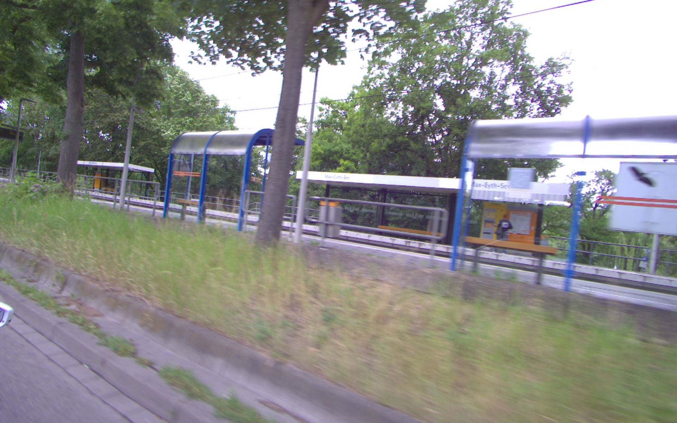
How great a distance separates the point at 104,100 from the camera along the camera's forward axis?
32353mm

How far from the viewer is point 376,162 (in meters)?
22.3

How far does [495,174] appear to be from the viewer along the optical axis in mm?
23795

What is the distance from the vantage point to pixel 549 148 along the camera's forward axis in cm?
472

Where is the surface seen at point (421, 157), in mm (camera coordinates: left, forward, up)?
(-4842, 20711, 3669)

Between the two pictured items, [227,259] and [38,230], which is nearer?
[227,259]

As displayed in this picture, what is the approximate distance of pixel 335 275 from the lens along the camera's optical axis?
552cm

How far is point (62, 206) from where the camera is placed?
7.07 meters

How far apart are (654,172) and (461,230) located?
237cm

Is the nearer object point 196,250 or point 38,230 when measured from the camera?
point 196,250

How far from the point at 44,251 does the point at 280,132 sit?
147 inches

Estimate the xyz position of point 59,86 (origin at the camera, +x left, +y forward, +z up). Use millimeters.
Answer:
(8657, 10735, 4007)

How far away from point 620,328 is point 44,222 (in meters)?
7.58

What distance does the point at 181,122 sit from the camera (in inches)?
1335

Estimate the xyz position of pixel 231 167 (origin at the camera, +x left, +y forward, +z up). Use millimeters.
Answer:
(11451, 36746, 5382)

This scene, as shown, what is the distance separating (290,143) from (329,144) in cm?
2079

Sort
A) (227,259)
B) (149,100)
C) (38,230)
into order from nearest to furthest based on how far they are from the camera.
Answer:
(227,259) → (38,230) → (149,100)

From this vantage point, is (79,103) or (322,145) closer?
(79,103)

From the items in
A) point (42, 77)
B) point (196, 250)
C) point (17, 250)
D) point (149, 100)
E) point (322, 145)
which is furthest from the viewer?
point (322, 145)

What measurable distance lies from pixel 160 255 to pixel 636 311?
18.1ft

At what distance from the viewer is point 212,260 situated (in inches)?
174

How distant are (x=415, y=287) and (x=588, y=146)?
2.94 meters

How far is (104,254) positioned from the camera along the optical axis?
4.06 meters
